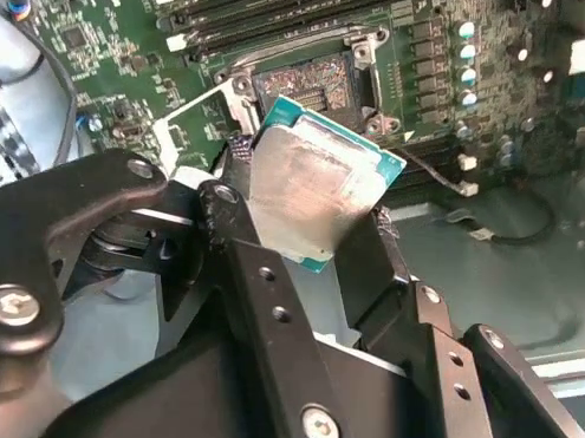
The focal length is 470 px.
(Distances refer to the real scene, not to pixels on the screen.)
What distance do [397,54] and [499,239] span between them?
0.125 metres

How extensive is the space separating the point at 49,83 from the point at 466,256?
0.280m

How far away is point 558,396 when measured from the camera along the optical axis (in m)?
0.209

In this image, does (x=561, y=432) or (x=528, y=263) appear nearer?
(x=561, y=432)

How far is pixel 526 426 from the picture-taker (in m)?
0.095

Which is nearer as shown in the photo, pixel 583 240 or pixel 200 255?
pixel 200 255

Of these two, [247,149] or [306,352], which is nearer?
[306,352]

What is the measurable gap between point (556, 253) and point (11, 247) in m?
0.276

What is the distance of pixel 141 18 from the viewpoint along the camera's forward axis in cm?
25.7

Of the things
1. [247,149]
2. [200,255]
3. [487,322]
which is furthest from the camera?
[487,322]

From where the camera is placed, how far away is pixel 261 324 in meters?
0.074

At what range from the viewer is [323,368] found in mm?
72

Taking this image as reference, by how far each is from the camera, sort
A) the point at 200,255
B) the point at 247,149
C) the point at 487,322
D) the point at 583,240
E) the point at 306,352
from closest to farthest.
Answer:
the point at 306,352, the point at 200,255, the point at 247,149, the point at 487,322, the point at 583,240

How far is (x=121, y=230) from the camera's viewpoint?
0.324 ft

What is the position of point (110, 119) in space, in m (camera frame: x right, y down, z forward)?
(-0.114, -0.062, 0.290)

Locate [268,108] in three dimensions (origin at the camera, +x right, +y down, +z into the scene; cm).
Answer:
(-1.4, -6.7, 28.3)

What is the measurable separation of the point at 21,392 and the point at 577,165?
0.343m

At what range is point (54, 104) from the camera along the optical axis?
29.8cm

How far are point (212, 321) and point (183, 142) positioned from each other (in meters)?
0.230

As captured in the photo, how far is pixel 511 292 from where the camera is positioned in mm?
256

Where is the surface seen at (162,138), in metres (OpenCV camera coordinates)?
(-0.068, -0.042, 0.242)

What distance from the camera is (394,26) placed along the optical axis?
0.864 feet

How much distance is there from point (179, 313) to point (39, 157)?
274 millimetres
